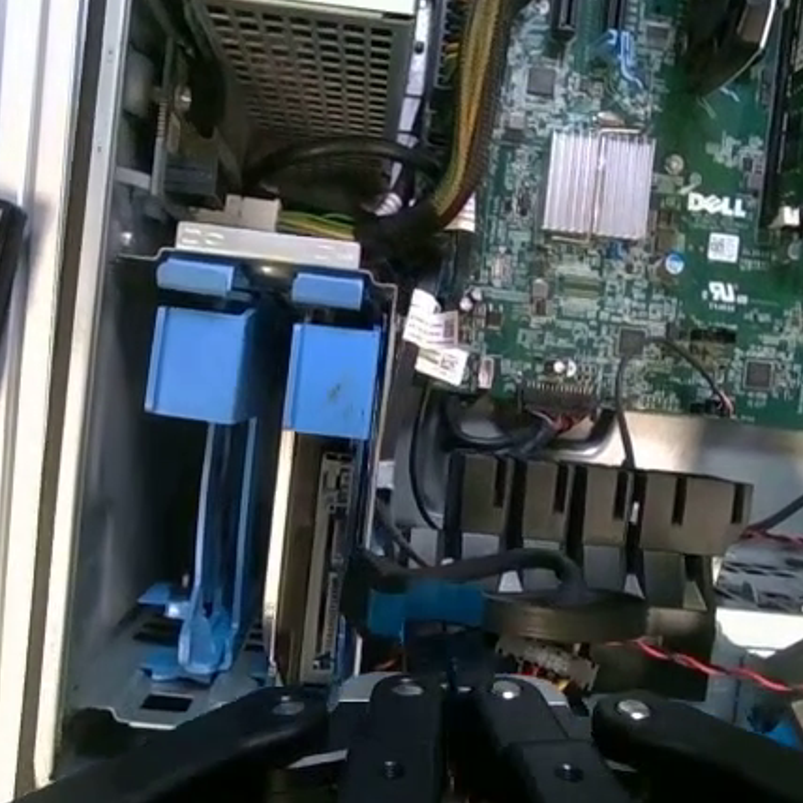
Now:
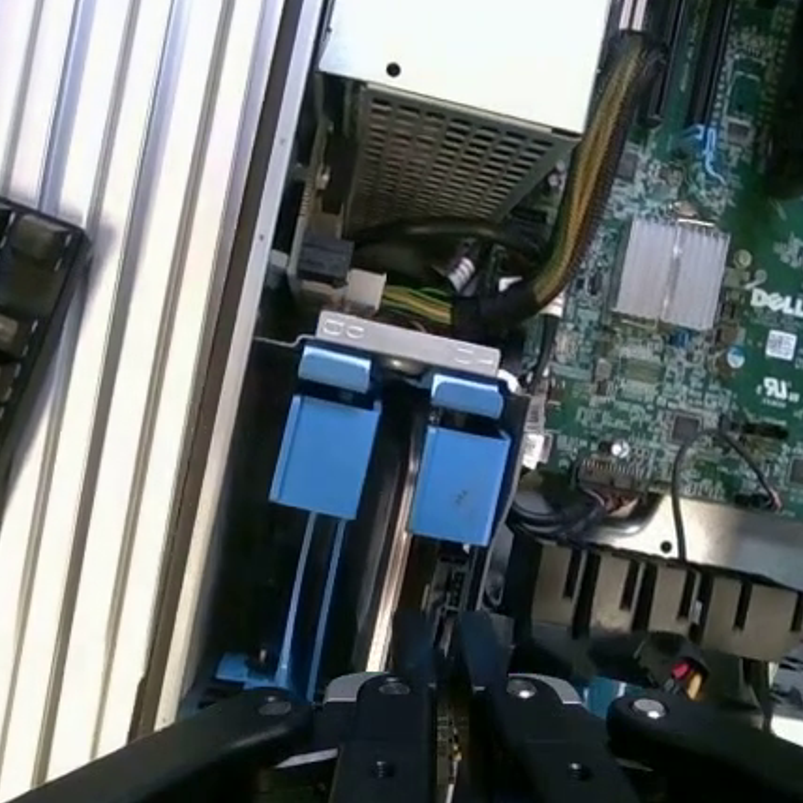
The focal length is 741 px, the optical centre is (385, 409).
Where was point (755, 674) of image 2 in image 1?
[698, 570]
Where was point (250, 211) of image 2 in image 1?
[86, 122]
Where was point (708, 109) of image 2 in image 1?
[621, 13]
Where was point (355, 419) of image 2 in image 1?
[223, 324]
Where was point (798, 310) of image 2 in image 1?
[738, 210]
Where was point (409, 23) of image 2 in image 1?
out of view
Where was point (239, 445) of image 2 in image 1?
[110, 360]
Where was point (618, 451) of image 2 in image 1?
[561, 368]
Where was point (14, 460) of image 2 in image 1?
out of view
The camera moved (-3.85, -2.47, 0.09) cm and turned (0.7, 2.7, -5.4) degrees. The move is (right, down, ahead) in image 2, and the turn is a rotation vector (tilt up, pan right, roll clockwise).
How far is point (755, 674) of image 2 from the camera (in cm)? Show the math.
Match in image 1: (698, 570)
Lens distortion: small
Without the rotation = (698, 570) rotated by (-0.7, -2.7, 5.4) degrees = (642, 603)
Shift in x = 642 - 755 = -113 px
Pixels from centre = 642 - 385 = 257 px
Depth = (focal length * move right - pixels from centre * move ahead) / shift = (741 * (-3.85) - 257 * 0.09) / (-113) = (-2852.85 - 23.13) / (-113) = -2875.98 / (-113) = 25.5 cm
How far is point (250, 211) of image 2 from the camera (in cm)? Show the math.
Match in image 1: (86, 122)
Lens distortion: small
Without the rotation = (86, 122) rotated by (-0.7, -2.7, 5.4) degrees = (75, 98)
Shift in x = 75 - 250 = -175 px
Pixels from centre = 75 - 385 = -310 px
Depth = (focal length * move right - pixels from centre * move ahead) / shift = (741 * (-3.85) - (-310) * 0.09) / (-175) = (-2852.85 - (-27.9)) / (-175) = -2824.95 / (-175) = 16.1 cm
